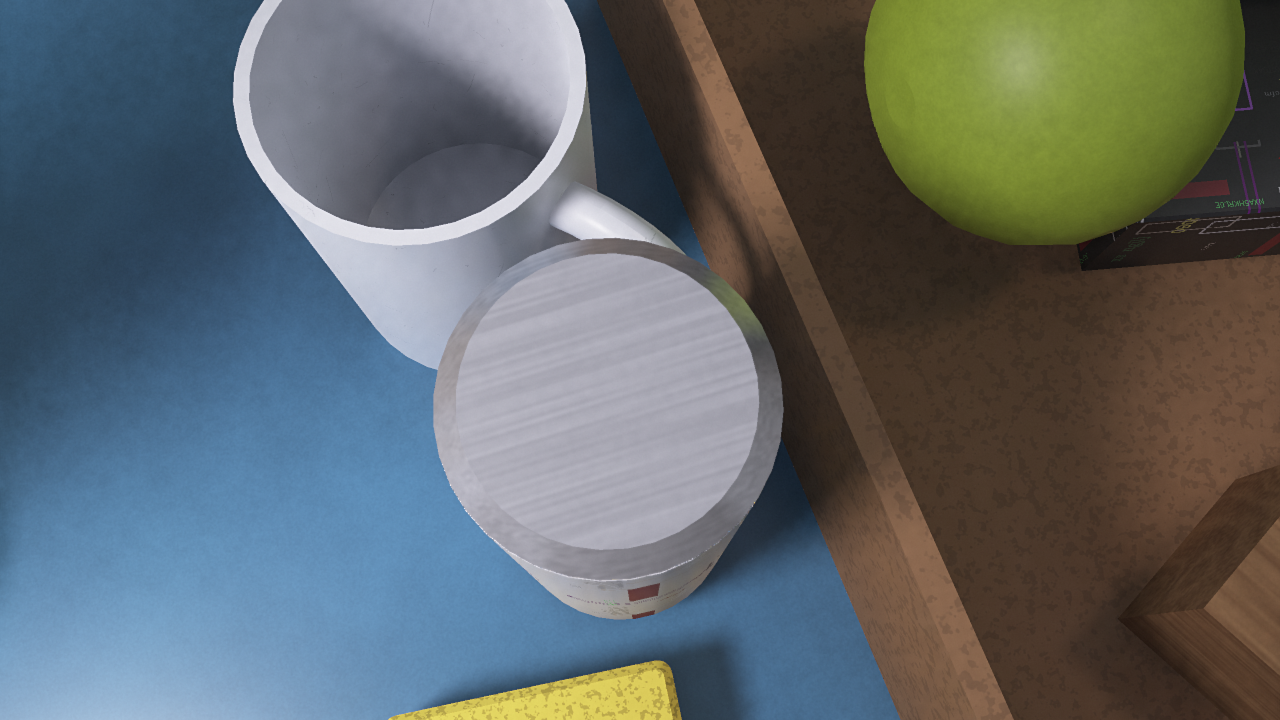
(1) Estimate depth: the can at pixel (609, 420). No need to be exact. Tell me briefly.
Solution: The camera is 7 inches from the can at pixel (609, 420).
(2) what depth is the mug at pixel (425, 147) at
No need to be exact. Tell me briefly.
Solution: The mug at pixel (425, 147) sits about 13 inches away.
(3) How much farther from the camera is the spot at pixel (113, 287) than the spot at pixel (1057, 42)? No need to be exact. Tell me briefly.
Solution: Something like 4 inches.
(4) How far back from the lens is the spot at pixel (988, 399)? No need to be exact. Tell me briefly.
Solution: Roughly 12 inches from the viewpoint.
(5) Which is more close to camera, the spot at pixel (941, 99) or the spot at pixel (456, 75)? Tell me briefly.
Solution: The spot at pixel (941, 99) is the nearer one.
